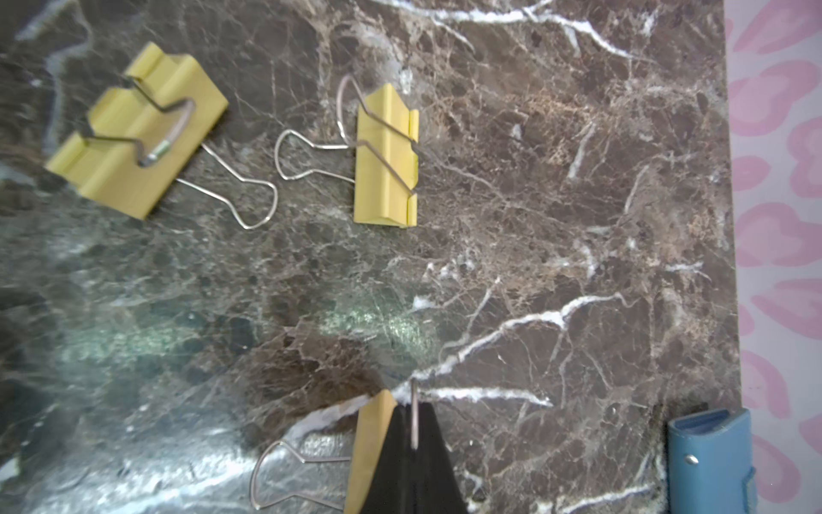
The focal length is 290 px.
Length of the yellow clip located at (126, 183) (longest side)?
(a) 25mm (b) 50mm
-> b
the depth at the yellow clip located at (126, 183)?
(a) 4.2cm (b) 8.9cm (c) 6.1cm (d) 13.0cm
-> b
